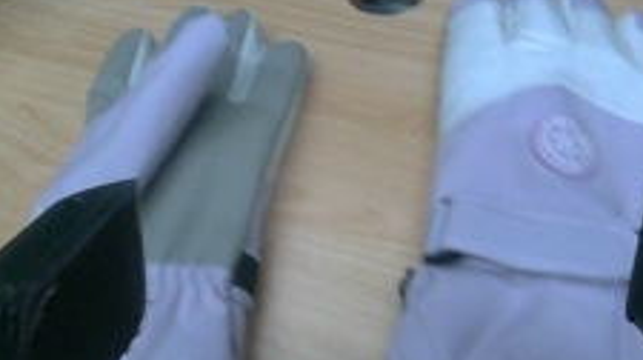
Q: Tell me the width of the stitched round badge at column 564, row 144 in the real world. Answer in mm.
A: 25
